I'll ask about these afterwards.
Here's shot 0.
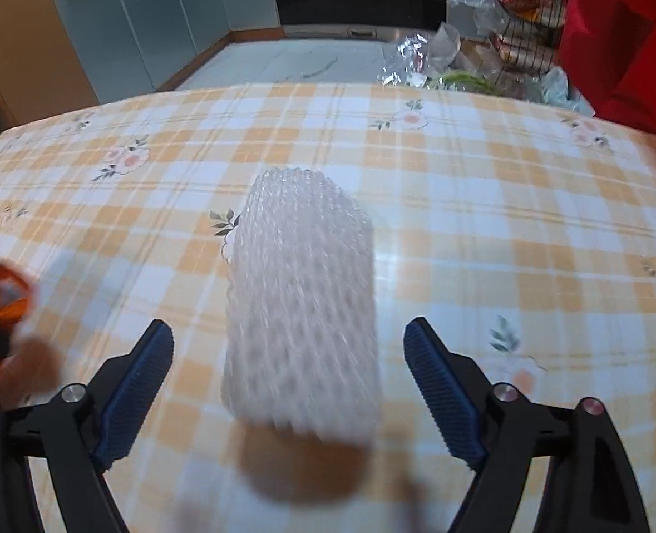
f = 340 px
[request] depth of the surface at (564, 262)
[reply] 184 mm
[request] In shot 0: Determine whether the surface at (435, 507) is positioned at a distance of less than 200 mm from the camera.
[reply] Yes
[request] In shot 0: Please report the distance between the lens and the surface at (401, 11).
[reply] 1327 mm
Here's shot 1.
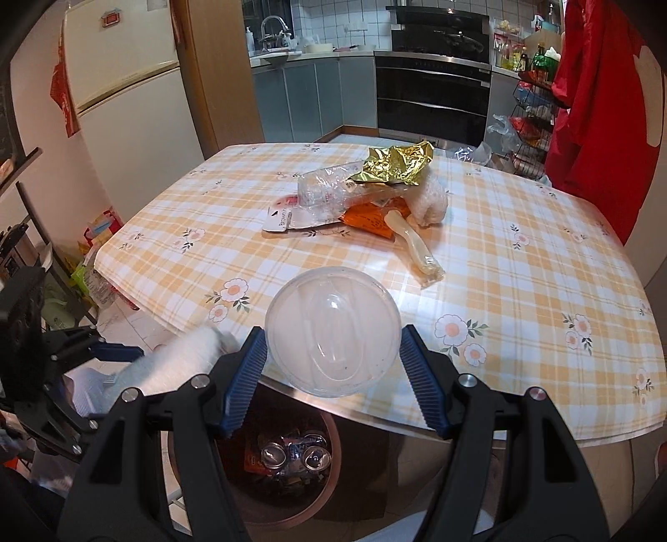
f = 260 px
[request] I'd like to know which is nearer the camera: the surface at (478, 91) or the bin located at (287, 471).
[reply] The bin located at (287, 471)
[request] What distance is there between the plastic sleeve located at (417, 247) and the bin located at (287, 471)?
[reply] 441 mm
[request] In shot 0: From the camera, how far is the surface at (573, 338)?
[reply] 157 mm
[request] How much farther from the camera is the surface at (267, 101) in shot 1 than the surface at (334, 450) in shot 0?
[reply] 1081 mm
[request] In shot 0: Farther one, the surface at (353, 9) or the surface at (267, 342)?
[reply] The surface at (353, 9)
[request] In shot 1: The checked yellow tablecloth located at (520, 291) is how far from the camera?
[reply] 269 mm
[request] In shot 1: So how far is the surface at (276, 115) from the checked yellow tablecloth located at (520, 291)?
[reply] 1546 mm
